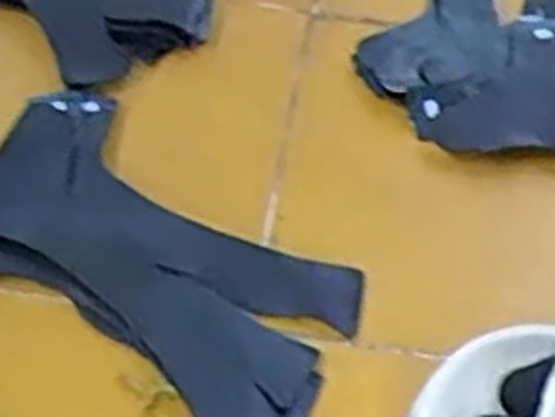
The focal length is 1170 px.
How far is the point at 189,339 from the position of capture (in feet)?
1.643

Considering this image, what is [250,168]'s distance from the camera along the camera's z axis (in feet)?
1.861

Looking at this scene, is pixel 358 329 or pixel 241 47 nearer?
pixel 358 329

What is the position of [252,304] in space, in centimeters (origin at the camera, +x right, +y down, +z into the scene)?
(-1.1, 4.2, 51.4)

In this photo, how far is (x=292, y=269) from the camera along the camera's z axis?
1.728 feet

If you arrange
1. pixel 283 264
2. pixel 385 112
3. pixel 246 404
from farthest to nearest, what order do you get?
pixel 385 112 > pixel 283 264 > pixel 246 404

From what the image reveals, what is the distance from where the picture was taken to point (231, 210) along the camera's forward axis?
546 millimetres

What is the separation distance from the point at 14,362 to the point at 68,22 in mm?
188

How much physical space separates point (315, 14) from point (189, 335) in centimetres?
21.0

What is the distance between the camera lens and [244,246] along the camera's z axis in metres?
0.532

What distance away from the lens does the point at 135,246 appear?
52.5 centimetres

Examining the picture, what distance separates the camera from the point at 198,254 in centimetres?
52.5

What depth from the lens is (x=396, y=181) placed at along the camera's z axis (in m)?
0.564

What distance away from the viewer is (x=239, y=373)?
48.8cm

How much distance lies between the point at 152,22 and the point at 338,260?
0.168 metres

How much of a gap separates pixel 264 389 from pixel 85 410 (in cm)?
7.4

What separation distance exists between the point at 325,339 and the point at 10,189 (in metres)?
0.161

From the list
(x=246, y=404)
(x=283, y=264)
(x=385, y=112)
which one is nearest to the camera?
(x=246, y=404)

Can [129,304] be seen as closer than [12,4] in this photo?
Yes

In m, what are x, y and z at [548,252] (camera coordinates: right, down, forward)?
(0.126, 0.021, 0.545)

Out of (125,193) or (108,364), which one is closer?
(108,364)

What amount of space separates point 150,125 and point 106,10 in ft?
0.235

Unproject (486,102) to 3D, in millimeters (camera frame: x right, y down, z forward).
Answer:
(104, -52, 577)
